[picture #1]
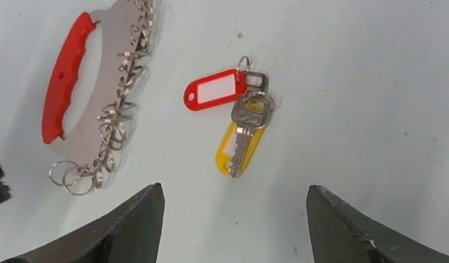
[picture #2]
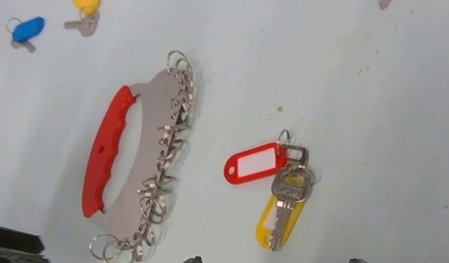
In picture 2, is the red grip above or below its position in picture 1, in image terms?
Below

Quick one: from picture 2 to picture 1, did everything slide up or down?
Up

